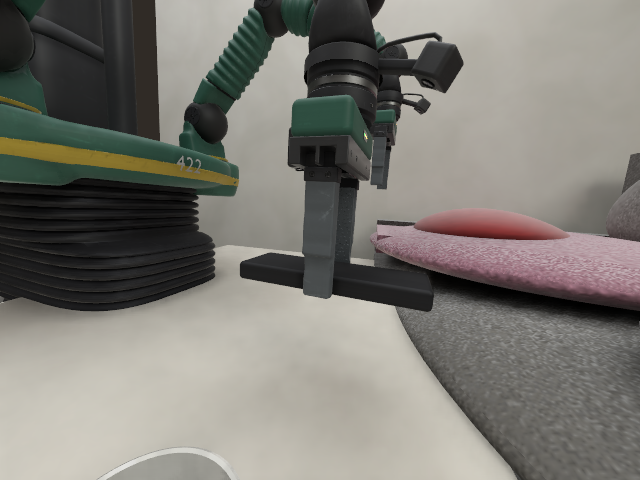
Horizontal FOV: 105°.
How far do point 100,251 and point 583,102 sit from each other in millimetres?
1662

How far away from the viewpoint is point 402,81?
1.140 metres

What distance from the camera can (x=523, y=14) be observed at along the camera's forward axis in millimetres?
1010

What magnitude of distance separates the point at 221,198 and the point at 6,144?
3.795 ft

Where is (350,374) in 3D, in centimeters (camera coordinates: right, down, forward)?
(3.6, 15.7, 28.7)

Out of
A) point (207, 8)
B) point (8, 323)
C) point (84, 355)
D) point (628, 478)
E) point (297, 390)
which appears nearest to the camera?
point (628, 478)

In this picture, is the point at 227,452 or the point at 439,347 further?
the point at 439,347

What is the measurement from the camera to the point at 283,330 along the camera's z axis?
376 mm

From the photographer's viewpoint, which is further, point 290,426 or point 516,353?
point 516,353

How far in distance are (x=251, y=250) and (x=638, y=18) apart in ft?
5.660

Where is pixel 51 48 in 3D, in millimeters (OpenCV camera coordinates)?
(-537, -383, 491)

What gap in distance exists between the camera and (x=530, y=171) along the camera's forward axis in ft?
3.526

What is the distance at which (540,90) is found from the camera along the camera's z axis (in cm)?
103.0

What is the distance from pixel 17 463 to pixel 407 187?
1.273m

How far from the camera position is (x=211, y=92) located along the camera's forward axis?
0.617 m

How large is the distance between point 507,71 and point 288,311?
134.8 centimetres

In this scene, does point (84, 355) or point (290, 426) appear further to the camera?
point (84, 355)

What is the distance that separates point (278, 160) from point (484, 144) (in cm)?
98.5

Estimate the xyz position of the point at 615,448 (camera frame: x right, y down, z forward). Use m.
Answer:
(0.206, 0.146, 0.171)

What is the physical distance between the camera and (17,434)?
0.639 feet

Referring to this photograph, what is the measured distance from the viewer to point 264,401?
0.791 ft

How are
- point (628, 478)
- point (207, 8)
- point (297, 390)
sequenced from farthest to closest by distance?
point (207, 8)
point (297, 390)
point (628, 478)

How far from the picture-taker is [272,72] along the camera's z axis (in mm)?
1266
